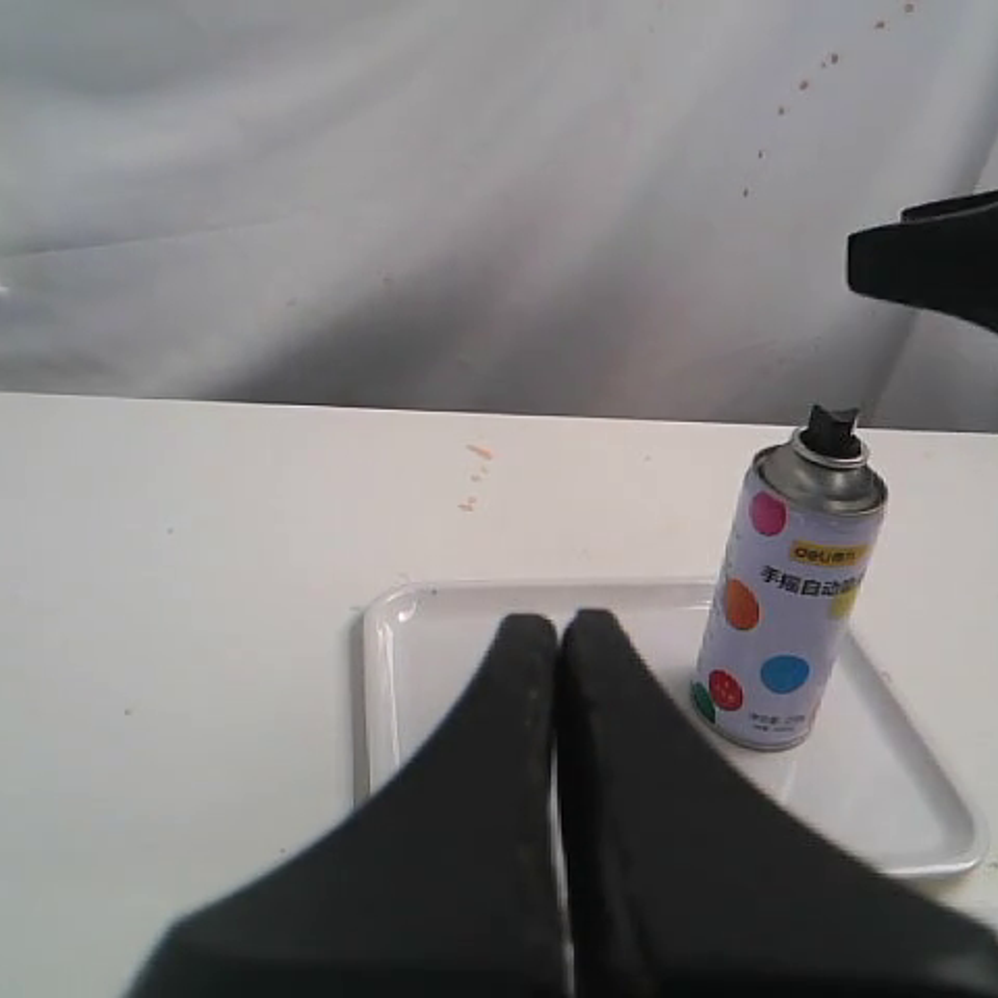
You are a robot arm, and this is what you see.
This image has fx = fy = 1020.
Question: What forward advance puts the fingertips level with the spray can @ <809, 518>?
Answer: Approximately 29.0 cm.

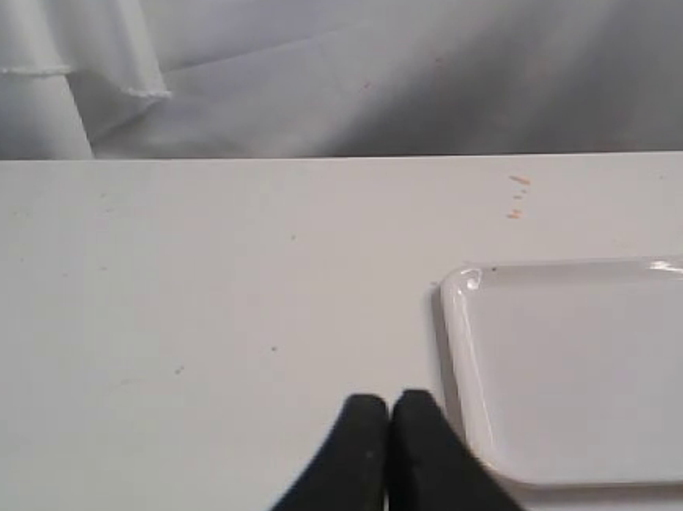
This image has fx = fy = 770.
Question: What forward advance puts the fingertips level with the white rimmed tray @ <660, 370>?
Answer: Approximately 28.5 cm.

